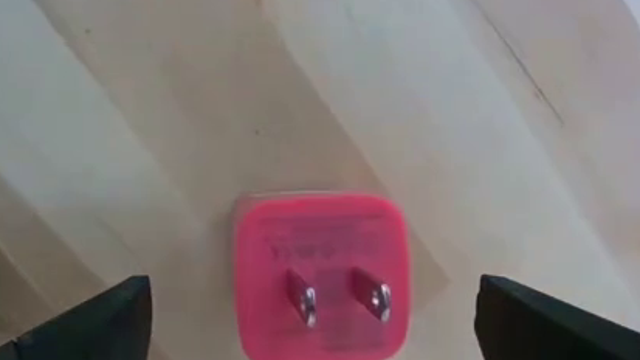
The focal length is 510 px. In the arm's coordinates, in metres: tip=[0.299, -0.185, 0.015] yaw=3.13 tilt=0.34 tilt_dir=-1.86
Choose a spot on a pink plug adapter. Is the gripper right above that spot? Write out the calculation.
Pink plug adapter: at (323, 280)
Going straight down, the gripper lands at: (326, 300)
Offset right in the image ~ -0.003 m
Offset up in the image ~ 0.007 m
Image right, in the arm's axes = (cos(yaw), sin(yaw)) = (cos(3.13), sin(3.13)) = (-1.000, 0.012)
Image up, in the arm's axes = (-sin(yaw), cos(yaw)) = (-0.012, -1.000)
Move = offset right * image right + offset up * image up = -0.003 * (-1.000, 0.012) + 0.007 * (-0.012, -1.000) = (0.003, -0.007) m
New position = tip + move = (0.299, -0.185) + (0.003, -0.007) = (0.302, -0.192) m
Distance to move = sqrt(0.003**2 + (-0.007)**2) = 0.008 m
Lined up (within 0.02 m)? 0.008 < 0.02, so yes
